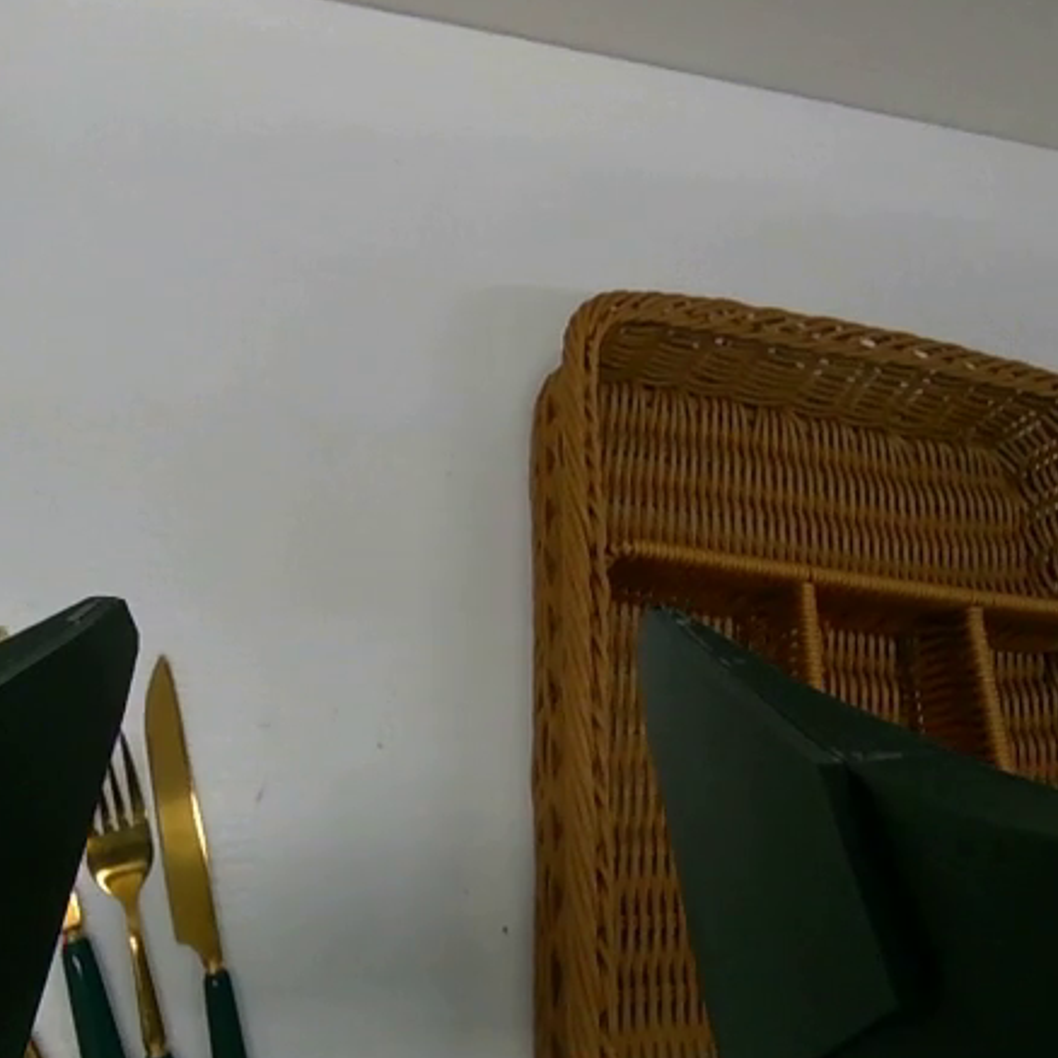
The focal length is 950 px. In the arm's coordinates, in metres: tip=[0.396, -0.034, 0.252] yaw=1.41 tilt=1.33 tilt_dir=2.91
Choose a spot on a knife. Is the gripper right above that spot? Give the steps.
Knife: pixel (187, 873)
Where the gripper would land: (238, 816)
Error right in the picture ≈ -0.017 m
Error up in the picture ≈ -0.021 m
Picture right, in the arm's axes = (cos(yaw), sin(yaw)) = (cos(1.41), sin(1.41)) = (0.160, 0.987)
Picture up, in the arm's axes = (-sin(yaw), cos(yaw)) = (-0.987, 0.160)
Move = error right × picture right + error up × picture up = -0.017 × (0.160, 0.987) + (-0.021) × (-0.987, 0.160) = (0.018, -0.020) m
New position = tip + move = (0.396, -0.034) + (0.018, -0.020) = (0.414, -0.054) m
Length of the move = √(0.018² + (-0.020)²) = 0.027 m
Lined up (within 0.02 m)? 0.027 ≥ 0.02, so no
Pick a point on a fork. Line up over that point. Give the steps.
Fork: pixel (121, 836)
Where the gripper would land: (238, 816)
Error right in the picture ≈ -0.041 m
Error up in the picture ≈ -0.010 m
Picture right, in the arm's axes = (cos(yaw), sin(yaw)) = (cos(1.41), sin(1.41)) = (0.160, 0.987)
Picture up, in the arm's axes = (-sin(yaw), cos(yaw)) = (-0.987, 0.160)
Move = error right × picture right + error up × picture up = -0.041 × (0.160, 0.987) + (-0.010) × (-0.987, 0.160) = (0.003, -0.042) m
New position = tip + move = (0.396, -0.034) + (0.003, -0.042) = (0.399, -0.076) m
Length of the move = √(0.003² + (-0.042)²) = 0.042 m
Already lined up (within 0.02 m)? 0.042 ≥ 0.02, so no
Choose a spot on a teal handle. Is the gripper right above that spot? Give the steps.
Teal handle: pixel (218, 993)
Where the gripper would land: (238, 816)
Error right in the picture ≈ -0.002 m
Error up in the picture ≈ -0.060 m
Picture right, in the arm's axes = (cos(yaw), sin(yaw)) = (cos(1.41), sin(1.41)) = (0.160, 0.987)
Picture up, in the arm's axes = (-sin(yaw), cos(yaw)) = (-0.987, 0.160)
Move = error right × picture right + error up × picture up = -0.002 × (0.160, 0.987) + (-0.060) × (-0.987, 0.160) = (0.059, -0.012) m
New position = tip + move = (0.396, -0.034) + (0.059, -0.012) = (0.455, -0.046) m
Length of the move = √(0.059² + (-0.012)²) = 0.060 m
Lined up (within 0.02 m)? 0.060 ≥ 0.02, so no
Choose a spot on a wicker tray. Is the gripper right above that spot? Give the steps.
Wicker tray: pixel (894, 510)
Where the gripper would land: (238, 816)
Error right in the picture ≈ 0.314 m
Error up in the picture ≈ 0.157 m
Picture right, in the arm's axes = (cos(yaw), sin(yaw)) = (cos(1.41), sin(1.41)) = (0.160, 0.987)
Picture up, in the arm's axes = (-sin(yaw), cos(yaw)) = (-0.987, 0.160)
Move = error right × picture right + error up × picture up = 0.314 × (0.160, 0.987) + 0.157 × (-0.987, 0.160) = (-0.105, 0.335) m
New position = tip + move = (0.396, -0.034) + (-0.105, 0.335) = (0.291, 0.301) m
Length of the move = √((-0.105)² + 0.335²) = 0.351 m
Lined up (within 0.02 m)? 0.351 ≥ 0.02, so no
